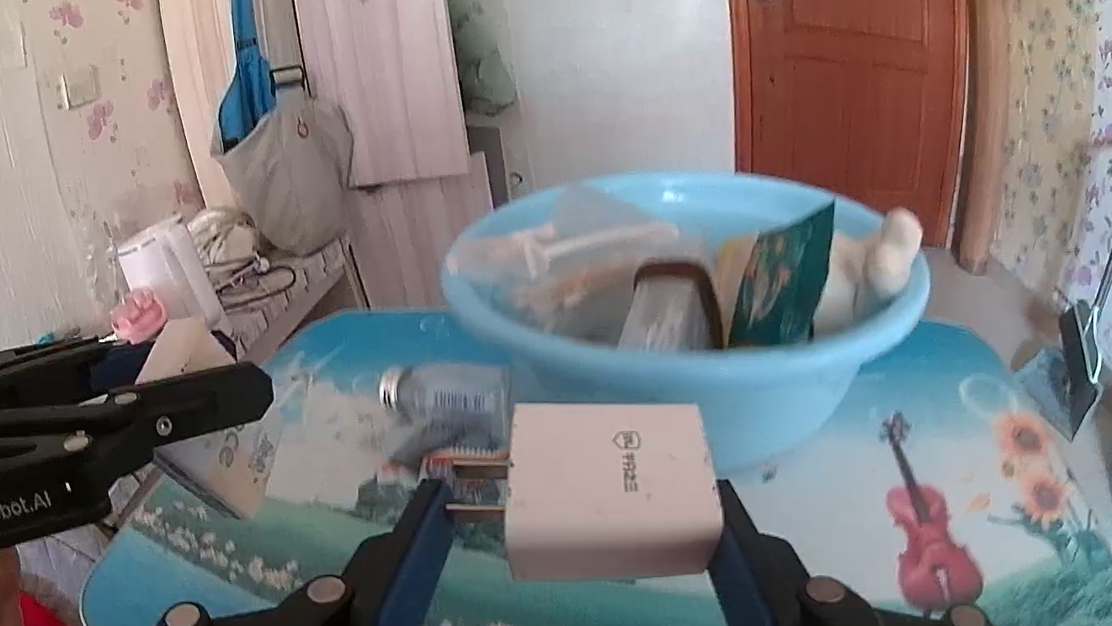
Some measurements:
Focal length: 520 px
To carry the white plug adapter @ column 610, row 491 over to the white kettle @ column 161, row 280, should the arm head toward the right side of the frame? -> No.
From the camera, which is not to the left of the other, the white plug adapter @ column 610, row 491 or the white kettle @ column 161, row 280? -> The white plug adapter.
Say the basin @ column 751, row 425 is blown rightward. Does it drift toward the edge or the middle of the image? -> The edge.
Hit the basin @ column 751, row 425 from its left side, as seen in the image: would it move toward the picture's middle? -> No.
